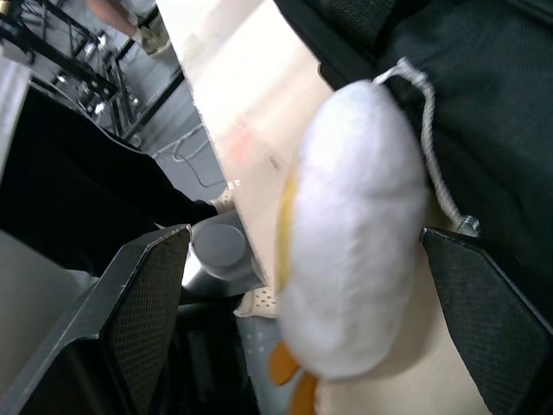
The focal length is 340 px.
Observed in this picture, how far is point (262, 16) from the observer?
21.9 cm

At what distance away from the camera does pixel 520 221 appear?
0.09m

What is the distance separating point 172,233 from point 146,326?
0.093 ft

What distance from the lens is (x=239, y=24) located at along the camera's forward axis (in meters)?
0.23

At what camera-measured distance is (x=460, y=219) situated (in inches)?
3.82

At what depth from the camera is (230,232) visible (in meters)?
0.37

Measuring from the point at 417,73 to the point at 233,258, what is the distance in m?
0.27

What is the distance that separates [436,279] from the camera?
8.4cm

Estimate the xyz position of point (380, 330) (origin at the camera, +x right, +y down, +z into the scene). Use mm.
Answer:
(27, 32, 89)

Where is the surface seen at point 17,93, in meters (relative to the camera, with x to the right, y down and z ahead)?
(-0.450, -0.194, 0.583)

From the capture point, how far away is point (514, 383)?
0.203ft

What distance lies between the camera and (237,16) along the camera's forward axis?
9.26 inches

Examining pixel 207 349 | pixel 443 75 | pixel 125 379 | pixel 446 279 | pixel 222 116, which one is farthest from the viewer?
pixel 207 349

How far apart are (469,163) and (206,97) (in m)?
0.17

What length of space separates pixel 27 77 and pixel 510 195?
779mm

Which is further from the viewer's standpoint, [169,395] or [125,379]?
[169,395]

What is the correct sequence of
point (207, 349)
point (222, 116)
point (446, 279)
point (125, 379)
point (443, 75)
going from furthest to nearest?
point (207, 349) > point (222, 116) > point (443, 75) > point (446, 279) > point (125, 379)

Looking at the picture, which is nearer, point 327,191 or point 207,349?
point 327,191

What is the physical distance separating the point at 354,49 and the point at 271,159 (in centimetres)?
6.2

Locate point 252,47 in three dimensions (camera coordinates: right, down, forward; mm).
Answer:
(-16, -98, 212)

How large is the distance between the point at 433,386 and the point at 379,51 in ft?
0.39

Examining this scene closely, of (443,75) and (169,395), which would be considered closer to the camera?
(443,75)

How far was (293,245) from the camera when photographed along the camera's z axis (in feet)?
0.29
